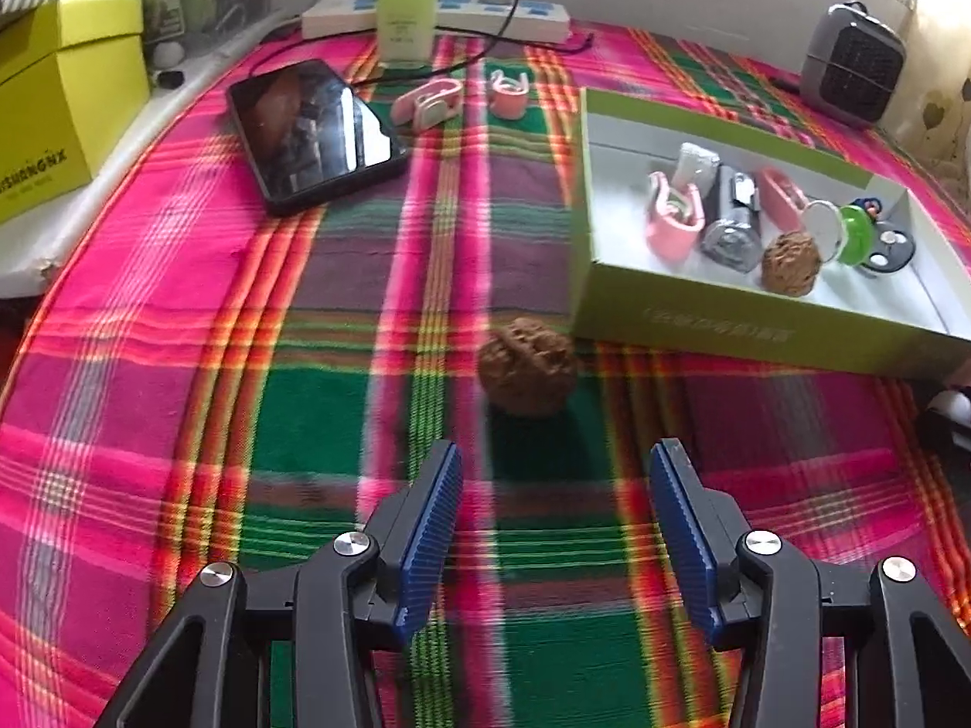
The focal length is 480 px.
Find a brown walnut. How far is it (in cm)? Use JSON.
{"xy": [529, 365], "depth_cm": 13.3}
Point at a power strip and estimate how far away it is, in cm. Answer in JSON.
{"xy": [447, 15], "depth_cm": 35.2}
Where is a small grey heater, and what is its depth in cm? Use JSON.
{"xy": [853, 64], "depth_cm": 38.0}
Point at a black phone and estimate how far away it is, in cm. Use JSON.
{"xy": [316, 134], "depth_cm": 21.2}
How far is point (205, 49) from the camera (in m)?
0.321
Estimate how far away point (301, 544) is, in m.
0.108
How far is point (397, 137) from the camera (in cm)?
21.9
